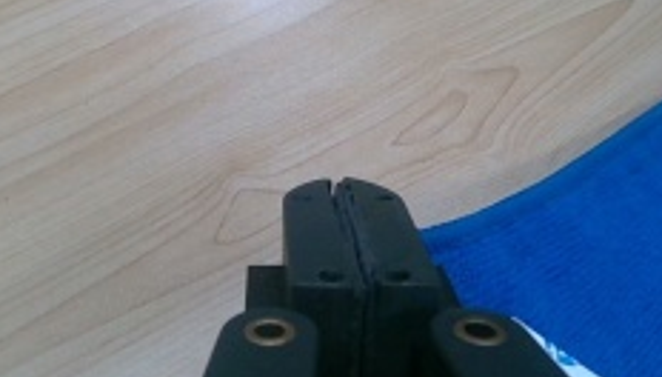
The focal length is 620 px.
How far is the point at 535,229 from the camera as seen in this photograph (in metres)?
0.196

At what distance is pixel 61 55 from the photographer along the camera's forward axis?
21.3cm

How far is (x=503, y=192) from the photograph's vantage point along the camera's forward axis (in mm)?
206

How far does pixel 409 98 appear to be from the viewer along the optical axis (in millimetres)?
222

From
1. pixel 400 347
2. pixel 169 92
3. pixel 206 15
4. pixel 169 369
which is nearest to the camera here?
pixel 400 347

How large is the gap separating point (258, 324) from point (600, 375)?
13.2cm

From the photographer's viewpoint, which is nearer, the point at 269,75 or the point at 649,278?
the point at 649,278

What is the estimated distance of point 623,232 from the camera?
0.200 m

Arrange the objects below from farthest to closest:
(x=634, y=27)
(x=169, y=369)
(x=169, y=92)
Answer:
(x=634, y=27) → (x=169, y=92) → (x=169, y=369)

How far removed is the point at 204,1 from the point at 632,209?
6.59 inches

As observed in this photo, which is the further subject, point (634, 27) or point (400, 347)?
point (634, 27)

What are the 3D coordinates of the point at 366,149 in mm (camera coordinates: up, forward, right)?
(13, 208, 11)

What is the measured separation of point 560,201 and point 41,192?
16.3 cm

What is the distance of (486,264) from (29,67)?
16.6cm

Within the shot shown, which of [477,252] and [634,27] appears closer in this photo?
[477,252]

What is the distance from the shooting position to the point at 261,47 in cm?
22.7

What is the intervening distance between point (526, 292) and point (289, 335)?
12.7cm

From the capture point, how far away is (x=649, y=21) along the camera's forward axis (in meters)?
0.261

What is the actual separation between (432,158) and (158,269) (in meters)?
0.096

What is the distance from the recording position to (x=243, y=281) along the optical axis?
0.177 metres

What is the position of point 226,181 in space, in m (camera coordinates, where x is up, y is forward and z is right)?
(0.002, 0.194, -0.033)

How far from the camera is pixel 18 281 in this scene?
16.7 cm

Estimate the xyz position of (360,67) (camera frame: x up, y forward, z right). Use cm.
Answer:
(4.4, 22.7, 1.0)
